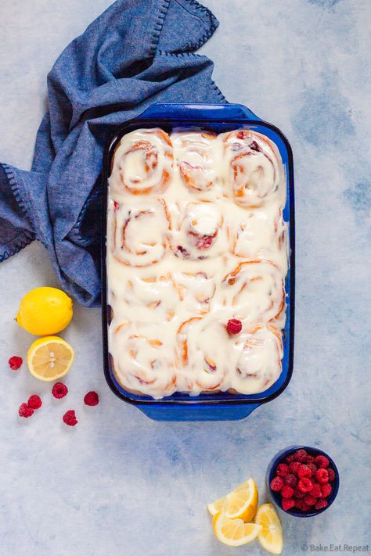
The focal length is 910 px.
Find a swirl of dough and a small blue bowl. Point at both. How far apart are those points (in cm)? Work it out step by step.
Swirl of dough: pixel (250, 167), depth ≈ 104.9 cm
Small blue bowl: pixel (311, 453), depth ≈ 116.1 cm
Offset in the image plane ≈ 36.3 cm
Depth offset = 116.1 - 104.9 = 11.2 cm
Total distance = sqrt(offset in the image plane^2 + depth offset^2) = sqrt(36.3^2 + 11.2^2) = 38.0 cm
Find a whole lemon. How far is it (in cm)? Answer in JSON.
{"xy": [45, 311], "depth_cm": 111.4}
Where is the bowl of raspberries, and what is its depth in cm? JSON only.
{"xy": [303, 481], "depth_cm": 112.4}
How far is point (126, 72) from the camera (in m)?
1.139
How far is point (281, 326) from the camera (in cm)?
108.0
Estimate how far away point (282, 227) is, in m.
1.069
